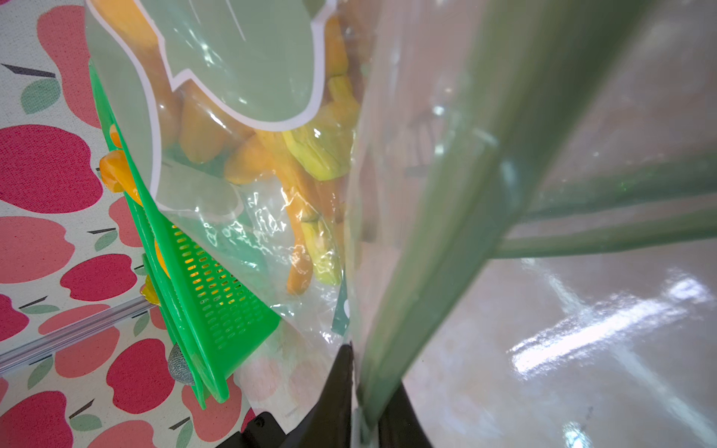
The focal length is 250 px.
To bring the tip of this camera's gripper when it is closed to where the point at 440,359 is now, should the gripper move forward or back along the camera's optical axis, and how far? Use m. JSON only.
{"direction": "forward", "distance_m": 0.071}

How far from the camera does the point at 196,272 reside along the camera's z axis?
0.877 ft

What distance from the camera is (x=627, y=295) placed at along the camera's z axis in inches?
3.69

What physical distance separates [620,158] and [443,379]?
15.0cm

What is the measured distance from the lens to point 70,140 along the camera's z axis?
440mm

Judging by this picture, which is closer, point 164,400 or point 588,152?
point 588,152

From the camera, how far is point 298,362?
0.347 m

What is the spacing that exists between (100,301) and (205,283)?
0.735 metres

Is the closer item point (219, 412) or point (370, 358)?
point (370, 358)

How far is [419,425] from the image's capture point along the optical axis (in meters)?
0.061

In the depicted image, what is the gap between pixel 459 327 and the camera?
0.149m

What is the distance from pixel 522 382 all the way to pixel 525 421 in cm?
2.4

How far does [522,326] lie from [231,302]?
0.945ft

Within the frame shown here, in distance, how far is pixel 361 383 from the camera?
77 millimetres

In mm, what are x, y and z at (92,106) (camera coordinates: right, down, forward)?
(-454, -179, 429)

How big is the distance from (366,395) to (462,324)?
0.096 meters

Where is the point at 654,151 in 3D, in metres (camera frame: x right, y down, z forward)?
(0.094, -0.020, 0.079)

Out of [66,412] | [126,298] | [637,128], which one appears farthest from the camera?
[126,298]

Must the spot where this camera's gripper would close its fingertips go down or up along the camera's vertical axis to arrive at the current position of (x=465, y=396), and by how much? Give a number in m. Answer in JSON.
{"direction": "down", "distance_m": 0.055}

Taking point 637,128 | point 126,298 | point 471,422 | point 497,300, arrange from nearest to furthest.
1. point 637,128
2. point 497,300
3. point 471,422
4. point 126,298

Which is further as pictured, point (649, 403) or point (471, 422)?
point (471, 422)

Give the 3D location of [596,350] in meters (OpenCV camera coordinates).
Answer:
(0.100, 0.052, 0.105)

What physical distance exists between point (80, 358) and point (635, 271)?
109.9cm

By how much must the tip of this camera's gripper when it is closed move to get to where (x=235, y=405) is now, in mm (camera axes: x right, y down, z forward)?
(-370, 478, 665)

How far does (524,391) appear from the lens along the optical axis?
0.432 ft

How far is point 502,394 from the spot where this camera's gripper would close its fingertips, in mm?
102

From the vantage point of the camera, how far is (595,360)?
0.349 feet
